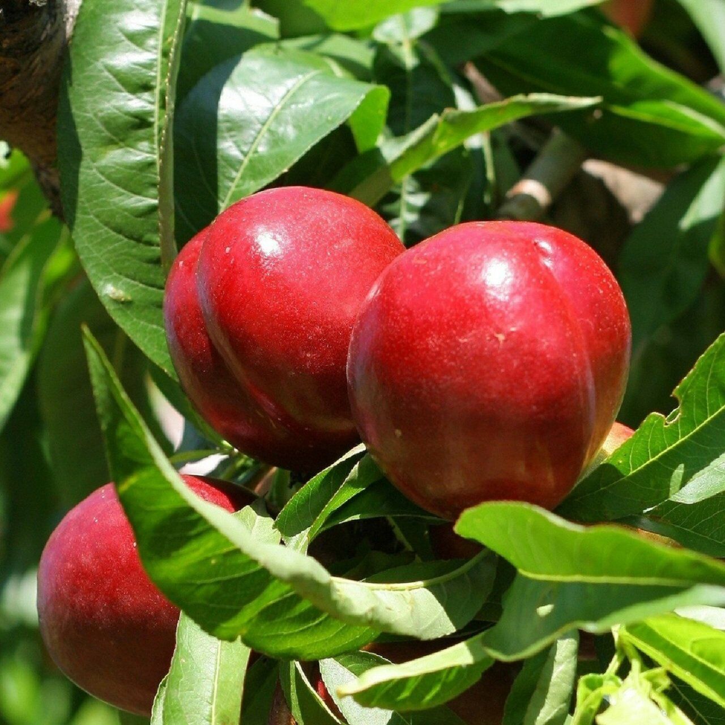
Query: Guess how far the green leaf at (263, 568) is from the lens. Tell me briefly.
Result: 31.8 centimetres or so.
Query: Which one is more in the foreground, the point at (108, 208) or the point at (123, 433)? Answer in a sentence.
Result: That would be the point at (123, 433).
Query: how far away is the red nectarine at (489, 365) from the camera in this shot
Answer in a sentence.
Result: It's roughly 33.0 centimetres from the lens.
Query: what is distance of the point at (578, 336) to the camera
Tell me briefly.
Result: About 33.6 centimetres from the camera.
